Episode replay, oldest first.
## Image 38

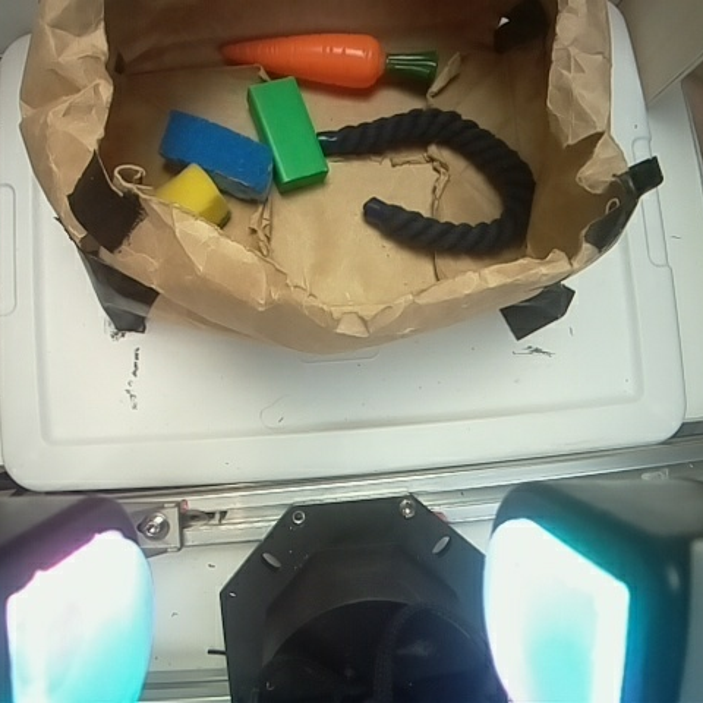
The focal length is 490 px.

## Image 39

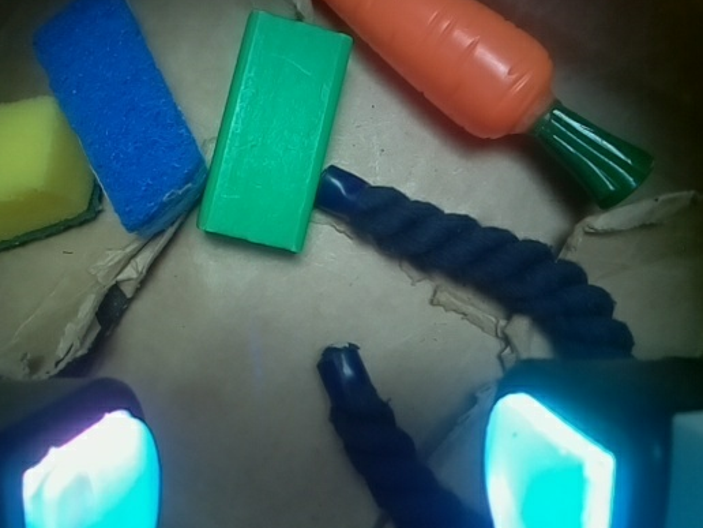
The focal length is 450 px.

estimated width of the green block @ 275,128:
0.029 metres.
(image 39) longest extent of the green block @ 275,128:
0.062 metres.
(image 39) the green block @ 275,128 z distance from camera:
0.121 metres.
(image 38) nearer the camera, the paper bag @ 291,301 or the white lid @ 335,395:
The paper bag.
